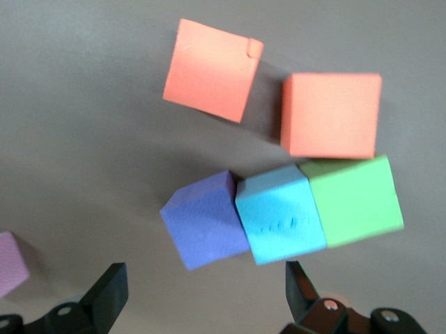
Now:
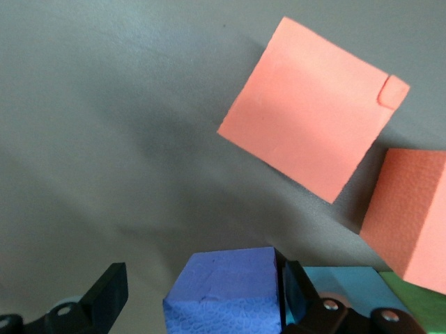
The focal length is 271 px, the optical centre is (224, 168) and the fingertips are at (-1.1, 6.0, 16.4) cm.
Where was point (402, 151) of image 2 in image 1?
[285, 81]
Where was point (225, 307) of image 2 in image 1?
[196, 202]
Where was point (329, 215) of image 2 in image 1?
[257, 137]
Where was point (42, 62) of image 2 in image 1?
[30, 85]
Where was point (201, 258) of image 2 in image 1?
[182, 189]
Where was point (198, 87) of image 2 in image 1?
[148, 74]
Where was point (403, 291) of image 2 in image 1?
[307, 168]
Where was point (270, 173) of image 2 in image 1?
[208, 119]
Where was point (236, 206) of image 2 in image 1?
[196, 150]
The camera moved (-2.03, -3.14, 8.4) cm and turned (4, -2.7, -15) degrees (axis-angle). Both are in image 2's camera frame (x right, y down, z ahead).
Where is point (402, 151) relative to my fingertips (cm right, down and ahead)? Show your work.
Match in image 1: (285, 81)
Lens distortion: small
Without the rotation = (285, 81) rotated by (-4, 2.7, 15) degrees = (315, 120)
Disparity in x = 315 - 402 = -87 px
Pixels from centre = 315 - 224 = 91 px
Depth = (focal length × move right - pixels from centre × move ahead) / disparity = (271 × (-2.03) - 91 × 8.4) / (-87) = (-550.13 - 764.4) / (-87) = -1314.53 / (-87) = 15.1 cm
Right of the camera = (x - centre x) × depth / focal length = (402 - 224) × 15.1 / 271 = 9.9 cm
Down from the camera = (y - centre y) × depth / focal length = (151 - 168) × 15.1 / 271 = -0.9 cm
From the fingertips = (right, down, depth) - fingertips = (9.9, -0.9, 15.1) - (-1.1, 6.0, 16.4) = (11.0, -6.9, -1.3) cm
Would the fingertips close on that exact spot? no
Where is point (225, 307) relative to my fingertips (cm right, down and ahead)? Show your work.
Match in image 1: (196, 202)
Lens distortion: small
Without the rotation = (196, 202) rotated by (-4, 2.7, 15) degrees = (198, 214)
Disparity in y = 214 - 307 = -93 px
Pixels from centre = 214 - 168 = 46 px
Depth = (focal length × move down - pixels from centre × move ahead) / disparity = (271 × (-3.14) - 46 × 8.4) / (-93) = (-850.94 - 386.4) / (-93) = -1237.34 / (-93) = 13.3 cm
Right of the camera = (x - centre x) × depth / focal length = (225 - 224) × 13.3 / 271 = 0.0 cm
Down from the camera = (y - centre y) × depth / focal length = (307 - 168) × 13.3 / 271 = 6.8 cm
From the fingertips = (right, down, depth) - fingertips = (0.0, 6.8, 13.3) - (-1.1, 6.0, 16.4) = (1.1, 0.8, -3.1) cm
Would the fingertips close on that exact spot? maybe
